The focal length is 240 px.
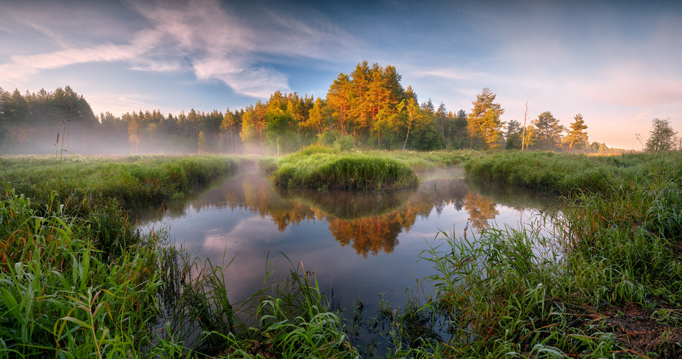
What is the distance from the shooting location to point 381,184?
10773mm

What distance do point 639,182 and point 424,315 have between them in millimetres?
6350

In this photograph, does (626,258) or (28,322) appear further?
(626,258)

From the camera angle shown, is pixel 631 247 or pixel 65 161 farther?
pixel 65 161

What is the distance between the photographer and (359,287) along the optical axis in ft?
11.2

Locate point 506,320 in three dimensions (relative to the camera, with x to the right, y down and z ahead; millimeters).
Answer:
(1531, 1302, 2260)

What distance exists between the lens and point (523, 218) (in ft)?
20.9

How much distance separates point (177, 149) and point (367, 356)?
75.1 meters

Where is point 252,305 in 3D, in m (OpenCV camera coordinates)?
(-1.01, 1.44, 2.79)

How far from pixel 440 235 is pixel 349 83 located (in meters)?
34.3

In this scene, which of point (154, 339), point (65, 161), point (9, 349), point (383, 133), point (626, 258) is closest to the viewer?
point (9, 349)

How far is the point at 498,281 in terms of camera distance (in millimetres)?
2482

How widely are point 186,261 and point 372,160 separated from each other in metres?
8.97

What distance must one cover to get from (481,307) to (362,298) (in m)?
1.35

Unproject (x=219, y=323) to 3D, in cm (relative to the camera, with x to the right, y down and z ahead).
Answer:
(-120, 142, 241)

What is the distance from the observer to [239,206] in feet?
27.1

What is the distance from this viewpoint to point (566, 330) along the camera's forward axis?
195 centimetres

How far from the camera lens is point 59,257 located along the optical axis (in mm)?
2137

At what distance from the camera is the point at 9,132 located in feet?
103

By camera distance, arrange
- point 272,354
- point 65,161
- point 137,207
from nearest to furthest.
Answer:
point 272,354 < point 137,207 < point 65,161

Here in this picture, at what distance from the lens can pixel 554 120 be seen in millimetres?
52156

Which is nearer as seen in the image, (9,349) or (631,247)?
(9,349)

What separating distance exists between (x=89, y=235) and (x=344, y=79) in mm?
38189
